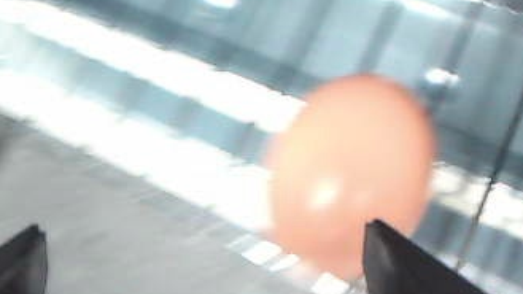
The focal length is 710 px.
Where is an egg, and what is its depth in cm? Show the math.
Position in the image: (350, 172)
Edges: (290, 126), (417, 224)
Size in the image = sqrt((417 - 290)^2 + (224 - 126)^2) = 160 px
Physical size: about 4.6 cm
Distance = focal length * physical size / size in the image = 710 * 4.6 / 160 = 20.4 cm
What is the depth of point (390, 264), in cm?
10.4
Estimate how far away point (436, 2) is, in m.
0.30
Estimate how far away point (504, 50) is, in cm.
28.3
